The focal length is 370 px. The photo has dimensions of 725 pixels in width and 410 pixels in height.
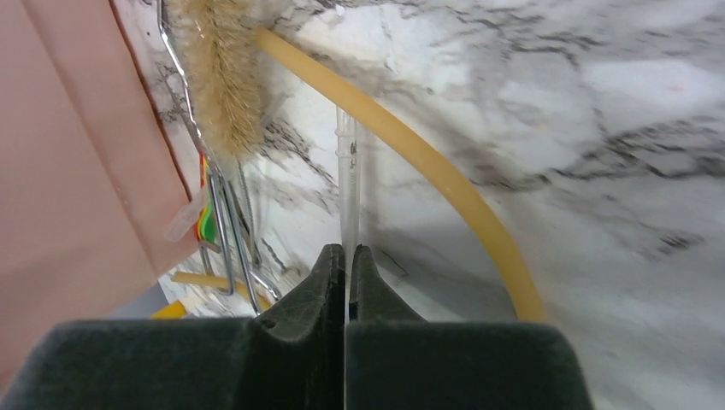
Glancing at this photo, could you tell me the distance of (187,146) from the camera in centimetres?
22.7

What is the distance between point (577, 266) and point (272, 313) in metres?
0.08

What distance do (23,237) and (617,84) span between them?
0.854 ft

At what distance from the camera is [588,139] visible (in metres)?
0.08

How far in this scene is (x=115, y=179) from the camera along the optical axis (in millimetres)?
223

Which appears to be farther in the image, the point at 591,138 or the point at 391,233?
the point at 391,233

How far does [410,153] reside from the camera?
0.10 m

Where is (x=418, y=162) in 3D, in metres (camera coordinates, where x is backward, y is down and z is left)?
(-0.100, -0.012, -0.014)

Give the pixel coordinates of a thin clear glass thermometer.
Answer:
(345,171)

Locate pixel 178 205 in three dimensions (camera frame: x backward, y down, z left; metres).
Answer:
(-0.245, -0.001, 0.124)

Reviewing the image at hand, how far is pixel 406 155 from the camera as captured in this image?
101mm

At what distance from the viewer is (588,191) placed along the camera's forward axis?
0.09 metres

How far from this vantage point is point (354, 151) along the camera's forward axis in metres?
0.13

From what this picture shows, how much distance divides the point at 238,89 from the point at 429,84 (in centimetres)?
7.5

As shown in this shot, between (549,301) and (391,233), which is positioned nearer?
(549,301)

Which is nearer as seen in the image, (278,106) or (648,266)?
(648,266)

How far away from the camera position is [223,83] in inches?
5.39

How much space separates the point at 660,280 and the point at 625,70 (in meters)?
0.05
